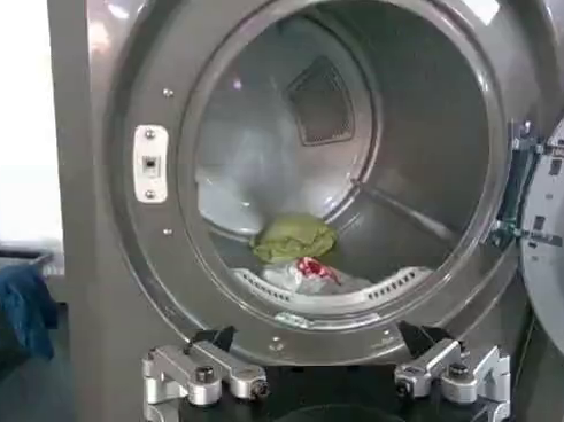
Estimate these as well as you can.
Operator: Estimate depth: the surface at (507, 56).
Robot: 61 mm
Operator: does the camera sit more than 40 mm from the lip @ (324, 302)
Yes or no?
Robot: yes
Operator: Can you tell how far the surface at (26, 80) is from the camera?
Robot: 122 mm
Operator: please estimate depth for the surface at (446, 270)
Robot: 71 mm
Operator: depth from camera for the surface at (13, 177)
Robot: 127 mm
